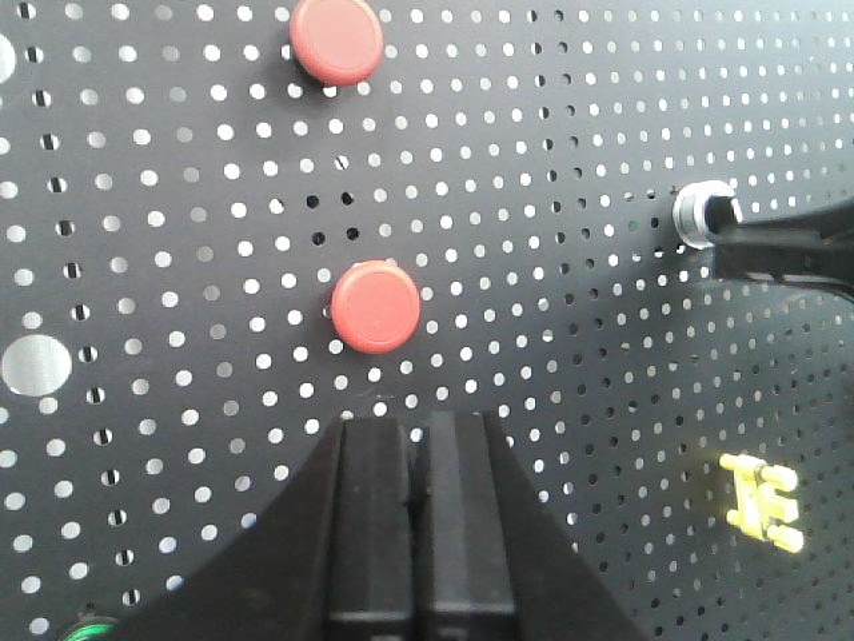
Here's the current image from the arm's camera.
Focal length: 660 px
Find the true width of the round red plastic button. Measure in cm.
3.9cm

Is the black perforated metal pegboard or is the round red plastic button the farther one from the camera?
The black perforated metal pegboard

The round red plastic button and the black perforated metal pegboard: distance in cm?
14.4cm

